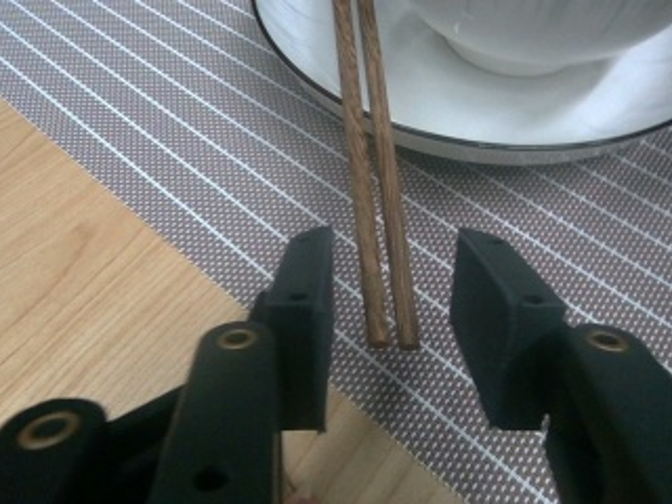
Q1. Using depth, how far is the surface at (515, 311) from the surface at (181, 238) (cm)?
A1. approximately 11.4 centimeters

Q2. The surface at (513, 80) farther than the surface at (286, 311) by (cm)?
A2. approximately 9.7 centimeters

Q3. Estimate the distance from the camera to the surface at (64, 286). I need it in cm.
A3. approximately 14.6 centimeters

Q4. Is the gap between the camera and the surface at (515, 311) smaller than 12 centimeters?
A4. yep

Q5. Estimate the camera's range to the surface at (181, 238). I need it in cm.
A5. approximately 15.3 centimeters

